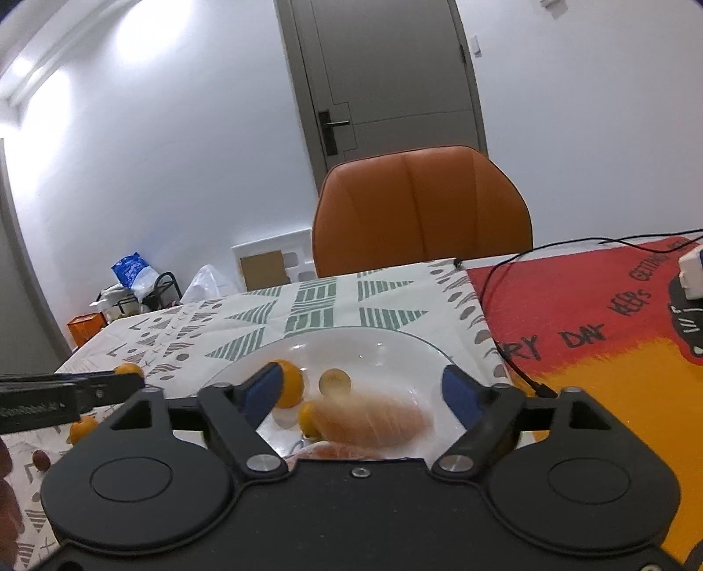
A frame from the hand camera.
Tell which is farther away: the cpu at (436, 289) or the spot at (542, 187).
I can't find the cpu in this picture.
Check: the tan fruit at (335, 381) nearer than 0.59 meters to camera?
yep
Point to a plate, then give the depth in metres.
(396, 347), 0.25 meters
